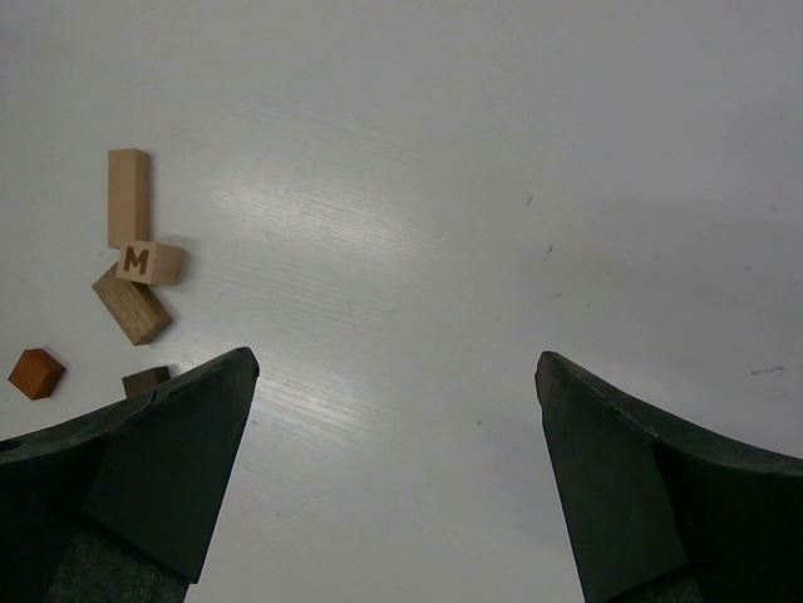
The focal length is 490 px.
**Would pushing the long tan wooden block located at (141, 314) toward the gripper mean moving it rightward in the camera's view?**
yes

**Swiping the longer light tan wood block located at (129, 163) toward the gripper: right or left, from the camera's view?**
right

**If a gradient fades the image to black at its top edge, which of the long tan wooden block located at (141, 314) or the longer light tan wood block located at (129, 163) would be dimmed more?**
the longer light tan wood block

